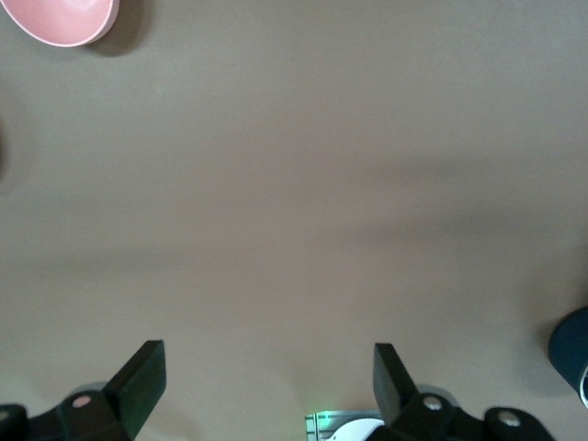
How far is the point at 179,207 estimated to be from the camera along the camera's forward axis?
54.1 cm

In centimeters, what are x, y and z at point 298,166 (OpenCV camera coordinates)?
(0.3, -8.0, 51.7)

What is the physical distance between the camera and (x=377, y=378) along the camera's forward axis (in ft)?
0.462

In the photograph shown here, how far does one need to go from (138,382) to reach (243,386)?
58.6cm

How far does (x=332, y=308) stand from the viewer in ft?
1.955

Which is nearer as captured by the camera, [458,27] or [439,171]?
[458,27]

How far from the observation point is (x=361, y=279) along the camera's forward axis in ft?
1.895

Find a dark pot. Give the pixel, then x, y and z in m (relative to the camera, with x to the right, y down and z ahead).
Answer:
[570, 354], at (0.423, 0.204, 0.545)

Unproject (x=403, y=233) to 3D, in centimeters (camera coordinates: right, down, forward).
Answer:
(16.6, 1.8, 55.0)

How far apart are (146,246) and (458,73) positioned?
52.3 centimetres

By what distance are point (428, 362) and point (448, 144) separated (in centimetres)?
38.3

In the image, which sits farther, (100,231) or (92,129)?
(100,231)

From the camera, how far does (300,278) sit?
1.898 feet

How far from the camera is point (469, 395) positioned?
654mm

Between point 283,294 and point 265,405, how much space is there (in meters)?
0.245

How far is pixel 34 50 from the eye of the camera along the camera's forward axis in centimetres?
47.2

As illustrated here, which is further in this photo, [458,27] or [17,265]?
[17,265]

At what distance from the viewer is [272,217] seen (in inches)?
21.38
